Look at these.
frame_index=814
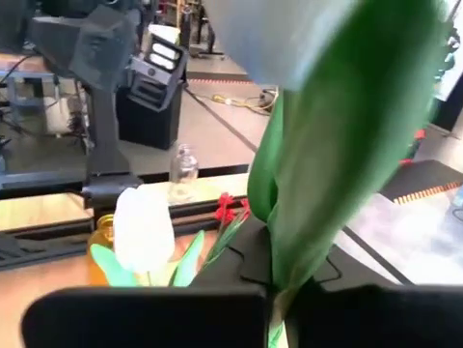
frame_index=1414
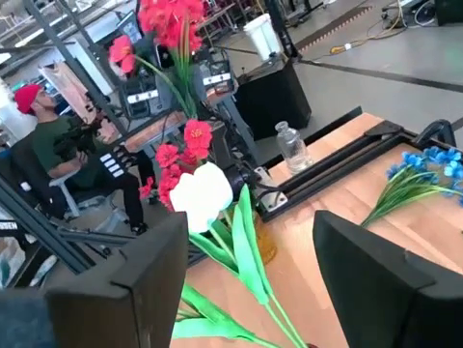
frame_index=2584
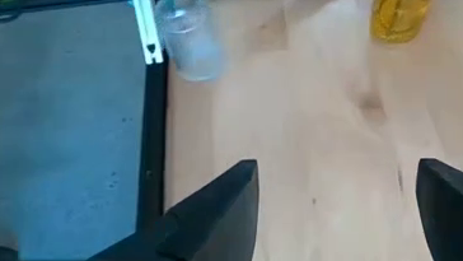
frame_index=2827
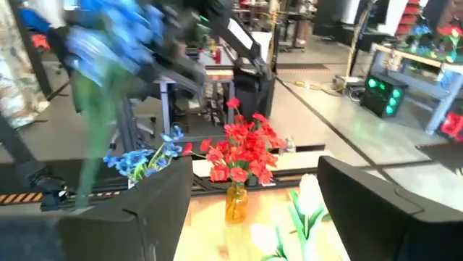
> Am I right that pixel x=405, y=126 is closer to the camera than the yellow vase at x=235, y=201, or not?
No
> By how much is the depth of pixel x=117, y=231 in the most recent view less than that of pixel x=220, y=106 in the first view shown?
3.96 m
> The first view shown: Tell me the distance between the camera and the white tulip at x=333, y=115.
0.06 m
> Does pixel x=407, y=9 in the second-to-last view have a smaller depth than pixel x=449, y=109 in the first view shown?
Yes
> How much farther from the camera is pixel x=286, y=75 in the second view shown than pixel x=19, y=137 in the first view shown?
0.52 m
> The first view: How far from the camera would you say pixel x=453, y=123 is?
4.65 m
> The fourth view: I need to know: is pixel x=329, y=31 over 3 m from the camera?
Yes
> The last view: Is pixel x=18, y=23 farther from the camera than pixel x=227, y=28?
Yes
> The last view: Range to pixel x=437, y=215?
0.06 m
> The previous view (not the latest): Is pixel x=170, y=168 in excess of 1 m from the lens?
No
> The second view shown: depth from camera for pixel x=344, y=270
0.08 m
